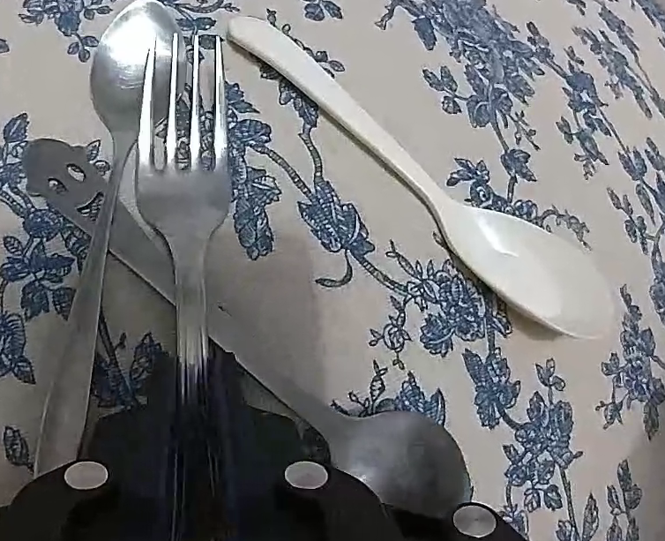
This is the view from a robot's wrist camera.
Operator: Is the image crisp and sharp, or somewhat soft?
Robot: The image is somewhat soft, with fine details slightly blurred.
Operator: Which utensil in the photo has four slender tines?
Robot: Fork
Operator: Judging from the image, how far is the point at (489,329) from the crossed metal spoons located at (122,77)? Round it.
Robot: Approximately 5 inches
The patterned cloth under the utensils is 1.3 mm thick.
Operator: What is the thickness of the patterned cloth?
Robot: 1.3 mm
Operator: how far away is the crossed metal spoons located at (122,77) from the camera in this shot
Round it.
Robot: Approximately 5 inches
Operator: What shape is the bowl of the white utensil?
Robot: An elongated oval
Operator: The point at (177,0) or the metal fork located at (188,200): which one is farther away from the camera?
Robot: The point at (177,0)
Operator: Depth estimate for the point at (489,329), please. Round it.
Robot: Approximately 6 inches
